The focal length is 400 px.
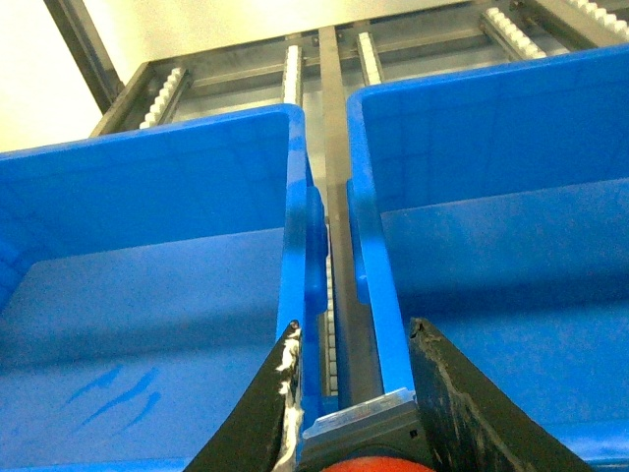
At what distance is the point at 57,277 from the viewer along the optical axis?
1.641 ft

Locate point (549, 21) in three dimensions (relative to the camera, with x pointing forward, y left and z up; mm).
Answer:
(793, -452, 456)

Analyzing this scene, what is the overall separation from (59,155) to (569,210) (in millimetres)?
549

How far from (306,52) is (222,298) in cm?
72.2

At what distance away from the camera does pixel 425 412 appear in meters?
0.091

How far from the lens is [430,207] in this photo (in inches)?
18.50

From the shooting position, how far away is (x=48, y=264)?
1.698 feet

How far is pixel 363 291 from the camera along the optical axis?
242 mm

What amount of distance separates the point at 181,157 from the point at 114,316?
0.199 meters

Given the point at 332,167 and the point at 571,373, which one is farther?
the point at 332,167

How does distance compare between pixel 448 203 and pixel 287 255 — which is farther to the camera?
pixel 448 203

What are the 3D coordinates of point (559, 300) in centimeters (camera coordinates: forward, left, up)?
(37.6, -22.3, -5.1)

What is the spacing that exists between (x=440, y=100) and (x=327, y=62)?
495 mm

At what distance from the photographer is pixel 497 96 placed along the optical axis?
0.372 metres

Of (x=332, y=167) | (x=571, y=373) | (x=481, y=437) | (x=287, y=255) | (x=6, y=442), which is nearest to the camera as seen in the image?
(x=481, y=437)

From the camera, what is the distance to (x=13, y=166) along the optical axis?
16.29 inches

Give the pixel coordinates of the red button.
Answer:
(378, 465)

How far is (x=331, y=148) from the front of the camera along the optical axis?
1.840 feet
